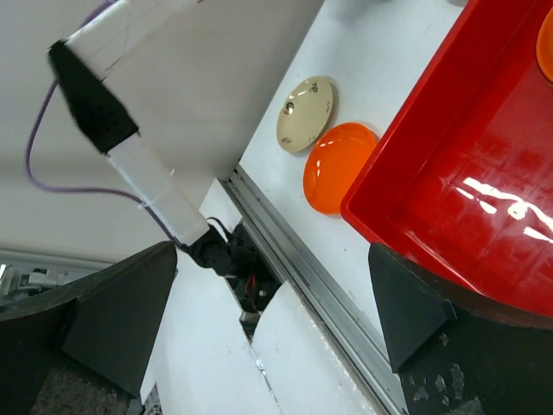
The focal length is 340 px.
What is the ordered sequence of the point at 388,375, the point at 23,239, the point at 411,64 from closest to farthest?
the point at 388,375
the point at 411,64
the point at 23,239

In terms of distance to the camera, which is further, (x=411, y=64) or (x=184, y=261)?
(x=184, y=261)

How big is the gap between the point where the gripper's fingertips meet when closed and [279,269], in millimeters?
462

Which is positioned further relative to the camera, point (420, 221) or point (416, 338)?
point (420, 221)

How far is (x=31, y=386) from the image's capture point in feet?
0.220

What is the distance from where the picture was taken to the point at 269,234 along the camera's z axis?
2.167ft

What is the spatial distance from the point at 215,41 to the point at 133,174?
394 mm

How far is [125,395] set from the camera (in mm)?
103

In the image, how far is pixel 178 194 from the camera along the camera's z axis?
0.516m

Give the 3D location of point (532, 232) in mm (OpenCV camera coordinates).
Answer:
(242, 26, 327)

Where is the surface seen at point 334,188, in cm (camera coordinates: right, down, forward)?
(8.1, -2.7, 54.1)

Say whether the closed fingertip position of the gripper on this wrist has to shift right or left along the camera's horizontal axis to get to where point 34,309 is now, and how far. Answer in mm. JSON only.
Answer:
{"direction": "left", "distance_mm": 49}

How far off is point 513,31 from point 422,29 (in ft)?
0.460

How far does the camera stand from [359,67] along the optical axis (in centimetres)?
57.6

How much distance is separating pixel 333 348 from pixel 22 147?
691mm

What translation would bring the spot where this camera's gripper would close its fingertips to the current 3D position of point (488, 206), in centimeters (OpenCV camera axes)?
(22.7, -1.8, 21.4)

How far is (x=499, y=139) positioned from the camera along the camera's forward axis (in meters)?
0.372

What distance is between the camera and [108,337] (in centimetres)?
9.3

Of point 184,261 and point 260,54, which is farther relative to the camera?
point 184,261

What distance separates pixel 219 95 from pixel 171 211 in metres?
0.367

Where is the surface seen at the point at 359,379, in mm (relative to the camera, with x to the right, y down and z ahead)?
(97, 224, 431)

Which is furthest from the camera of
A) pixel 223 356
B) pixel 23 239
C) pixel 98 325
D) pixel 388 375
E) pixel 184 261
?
pixel 184 261

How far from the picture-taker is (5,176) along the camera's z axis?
2.211 ft

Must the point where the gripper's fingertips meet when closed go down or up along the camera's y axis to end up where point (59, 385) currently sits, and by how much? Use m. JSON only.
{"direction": "down", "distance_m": 0.020}

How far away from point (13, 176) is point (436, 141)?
0.784 m

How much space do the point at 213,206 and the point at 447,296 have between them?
2.597 ft

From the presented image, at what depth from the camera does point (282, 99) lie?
0.737 meters
